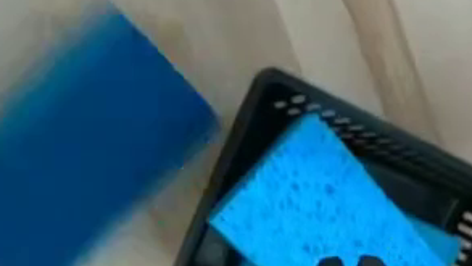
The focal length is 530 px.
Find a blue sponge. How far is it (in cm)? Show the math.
Position in the image: (107, 123)
Edges: (5, 110), (114, 222)
Apparent span = sqrt((114 - 5)**2 + (222 - 110)**2) = 156 px
Physical span ~ 6.6 cm
Distance = focal length * physical span / apparent span = 530 * 6.6 / 156 = 22.4 cm
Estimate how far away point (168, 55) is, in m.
0.241
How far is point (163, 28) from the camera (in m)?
0.237
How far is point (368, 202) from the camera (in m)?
0.237
